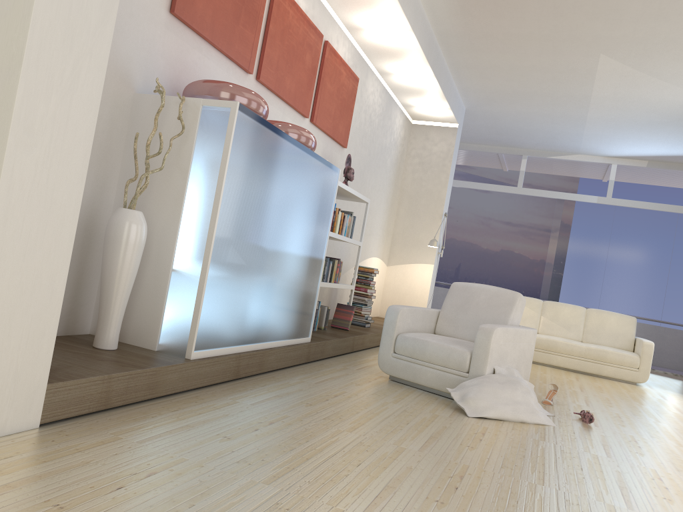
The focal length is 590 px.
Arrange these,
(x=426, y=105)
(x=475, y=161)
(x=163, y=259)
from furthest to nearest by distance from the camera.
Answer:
(x=475, y=161)
(x=426, y=105)
(x=163, y=259)

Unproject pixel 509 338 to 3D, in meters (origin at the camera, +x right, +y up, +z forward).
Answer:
(1.22, -0.60, 4.27)

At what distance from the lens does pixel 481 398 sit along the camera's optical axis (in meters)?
3.81

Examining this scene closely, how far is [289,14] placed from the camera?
15.9 ft

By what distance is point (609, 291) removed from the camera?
34.1 ft

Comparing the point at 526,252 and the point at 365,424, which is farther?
the point at 526,252

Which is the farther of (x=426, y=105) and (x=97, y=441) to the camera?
(x=426, y=105)

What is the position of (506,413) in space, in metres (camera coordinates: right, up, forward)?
(1.06, -1.01, 3.80)

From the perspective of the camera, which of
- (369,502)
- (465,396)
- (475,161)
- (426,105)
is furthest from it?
(475,161)

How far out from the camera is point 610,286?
10.4m

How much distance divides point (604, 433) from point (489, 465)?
166 centimetres

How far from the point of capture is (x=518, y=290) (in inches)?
670

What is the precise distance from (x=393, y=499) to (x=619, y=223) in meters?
9.68

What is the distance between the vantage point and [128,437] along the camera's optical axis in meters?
2.25

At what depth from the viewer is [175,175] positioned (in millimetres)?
3241

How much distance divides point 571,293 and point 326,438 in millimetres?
8938

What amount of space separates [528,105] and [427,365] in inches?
218

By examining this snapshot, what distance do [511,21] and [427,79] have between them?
1349 millimetres

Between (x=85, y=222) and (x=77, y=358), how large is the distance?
83 cm

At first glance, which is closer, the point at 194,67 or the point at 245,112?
the point at 245,112

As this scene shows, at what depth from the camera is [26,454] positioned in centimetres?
193

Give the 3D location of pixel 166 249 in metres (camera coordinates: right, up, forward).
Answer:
(-0.95, 0.04, 3.22)

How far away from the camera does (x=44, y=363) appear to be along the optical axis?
2160 mm
